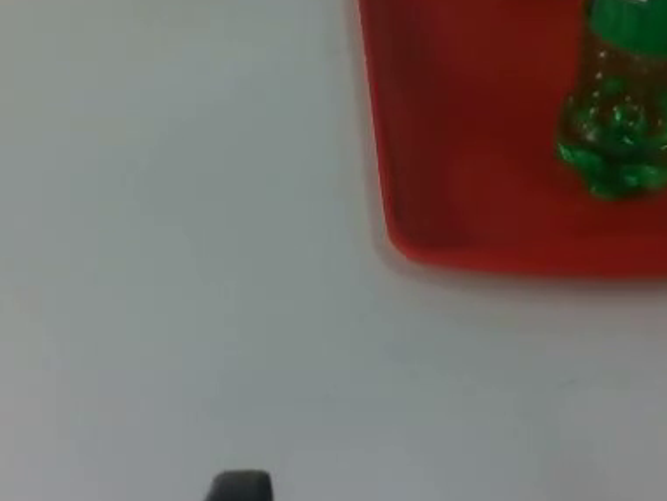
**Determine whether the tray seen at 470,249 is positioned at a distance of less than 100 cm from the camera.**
yes

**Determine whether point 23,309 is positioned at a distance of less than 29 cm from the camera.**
no

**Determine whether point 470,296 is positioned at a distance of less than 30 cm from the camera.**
no

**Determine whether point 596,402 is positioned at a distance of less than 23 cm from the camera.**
no

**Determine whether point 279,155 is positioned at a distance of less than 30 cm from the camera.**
no

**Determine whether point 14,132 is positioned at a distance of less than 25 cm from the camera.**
no

